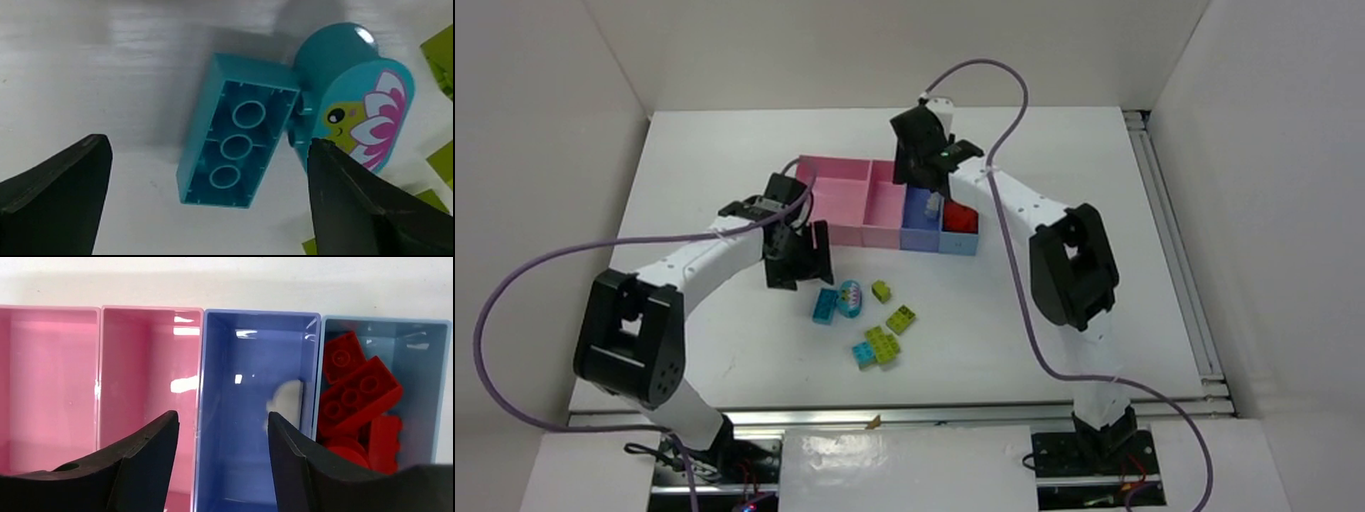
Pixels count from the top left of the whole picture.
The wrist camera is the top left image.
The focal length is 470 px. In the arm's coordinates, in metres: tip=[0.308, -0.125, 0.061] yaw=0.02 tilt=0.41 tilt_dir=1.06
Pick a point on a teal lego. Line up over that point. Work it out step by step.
Teal lego: at (236, 131)
Where the gripper would land: (182, 79)
Gap right in the picture ≈ 0.018 m
Gap up in the picture ≈ -0.013 m
Picture right, in the arm's axes = (cos(yaw), sin(yaw)) = (cos(0.02), sin(0.02)) = (1.000, 0.020)
Picture up, in the arm's axes = (-sin(yaw), cos(yaw)) = (-0.020, 1.000)
Move = gap right × picture right + gap up × picture up = 0.018 × (1.000, 0.020) + (-0.013) × (-0.020, 1.000) = (0.018, -0.013) m
Goal = tip + move = (0.308, -0.125) + (0.018, -0.013) = (0.326, -0.138) m
Distance to move = √(0.018² + (-0.013)²) = 0.022 m
Already lined up (within 0.02 m)? 0.022 ≥ 0.02, so no
